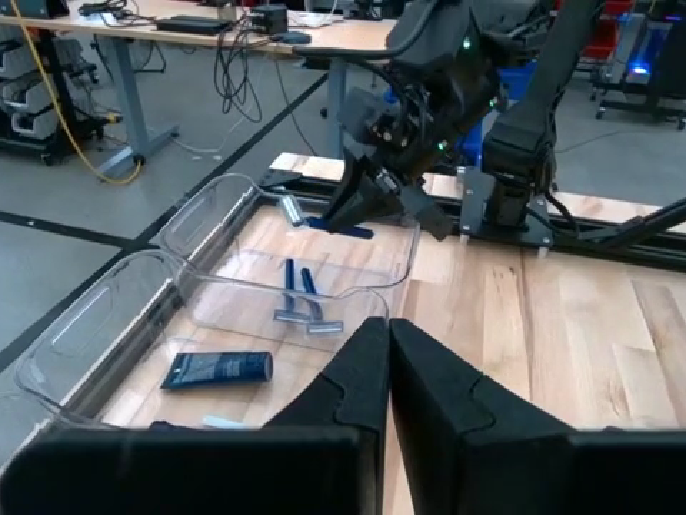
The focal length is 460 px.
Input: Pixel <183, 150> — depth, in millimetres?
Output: 2778 mm
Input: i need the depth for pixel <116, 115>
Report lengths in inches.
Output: 118.6 in
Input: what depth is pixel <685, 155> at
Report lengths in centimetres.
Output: 296.9 cm
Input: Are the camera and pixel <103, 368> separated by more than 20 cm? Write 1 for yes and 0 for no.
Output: 1
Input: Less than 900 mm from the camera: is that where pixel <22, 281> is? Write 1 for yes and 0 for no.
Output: 0
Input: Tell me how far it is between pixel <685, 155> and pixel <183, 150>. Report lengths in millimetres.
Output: 3191 mm
